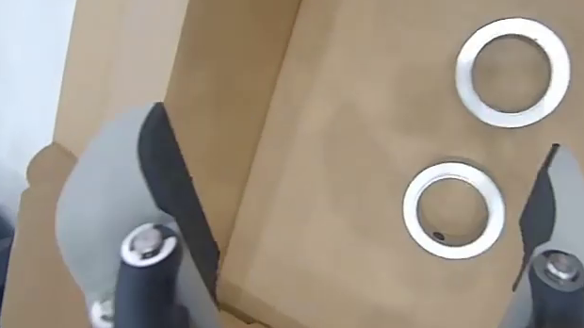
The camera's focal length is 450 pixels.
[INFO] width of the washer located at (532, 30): 4.9 cm
